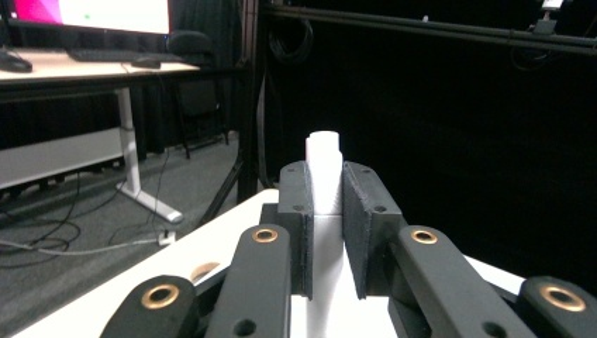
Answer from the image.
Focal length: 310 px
The spot at x=128, y=127 is how far from the camera?
That's 5.0 ft.
The spot at x=290, y=17 is how far from the camera?
That's 4.0 ft.
The monitor @ x=106, y=16 is how far from the camera?
That's 4.1 ft.
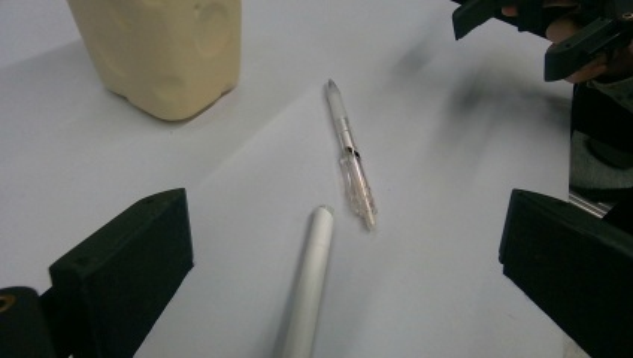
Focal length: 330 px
The spot at x=151, y=26 is how far from the camera?
That's 0.6 ft.
The holder @ x=160, y=51 is how far from the camera?
That's 0.6 ft.
The white pen @ x=311, y=275 is how far from the camera?
That's 0.6 ft.
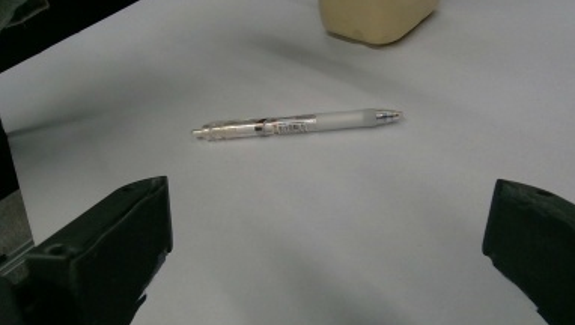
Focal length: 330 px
The cup @ x=377, y=8 is how far from the camera?
That's 0.8 ft.
The spot at x=381, y=115 is how far from the camera?
That's 0.7 ft.
The spot at x=179, y=95 is how far from the camera?
That's 1.0 ft.
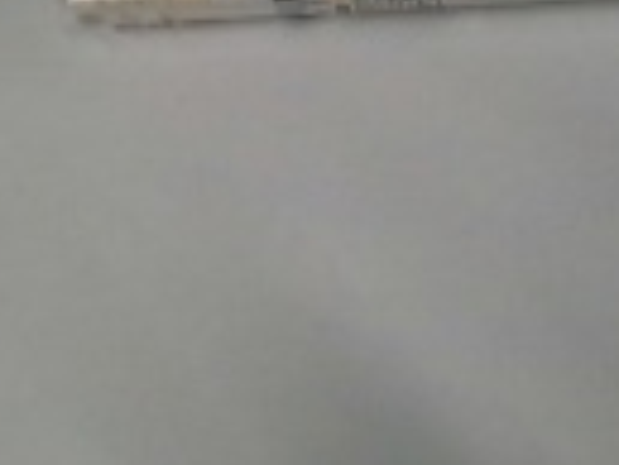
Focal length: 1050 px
The spot at x=189, y=16 is how far from the camera?
That's 0.7 ft.
The spot at x=11, y=55 is how far from the camera?
That's 0.8 ft.
The spot at x=424, y=40 is how far from the camera?
That's 0.7 ft.
